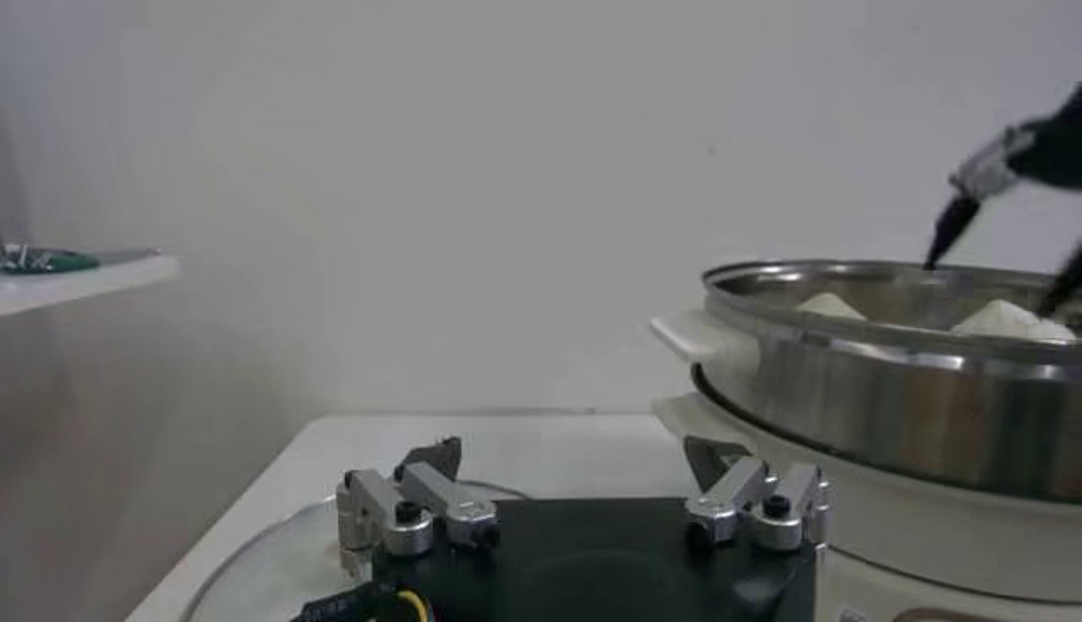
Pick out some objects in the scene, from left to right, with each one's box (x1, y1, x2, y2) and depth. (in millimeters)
- white shelf: [0, 255, 179, 316]; 386 mm
- green packet: [0, 245, 101, 276]; 446 mm
- white electric cooker: [651, 262, 1082, 622]; 254 mm
- silver metal steamer pot: [697, 260, 1082, 504]; 270 mm

